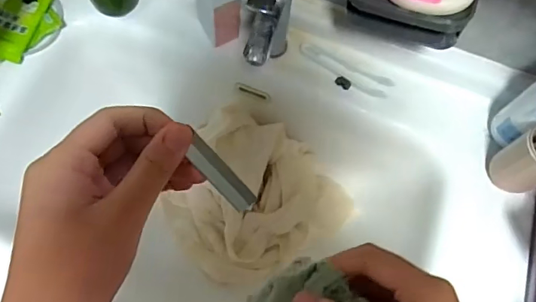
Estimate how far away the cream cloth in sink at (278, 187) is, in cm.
65.3
